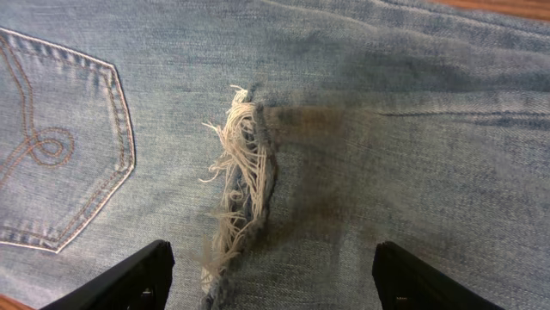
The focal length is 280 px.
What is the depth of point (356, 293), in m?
0.125
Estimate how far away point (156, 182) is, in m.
0.148
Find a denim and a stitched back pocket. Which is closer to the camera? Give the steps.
Denim: pixel (424, 176), depth ≈ 12.6 cm
Stitched back pocket: pixel (67, 156), depth ≈ 16.3 cm
Comparison: 12.6 < 16.3
Closer to the camera: denim
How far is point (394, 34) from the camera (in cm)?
13.6
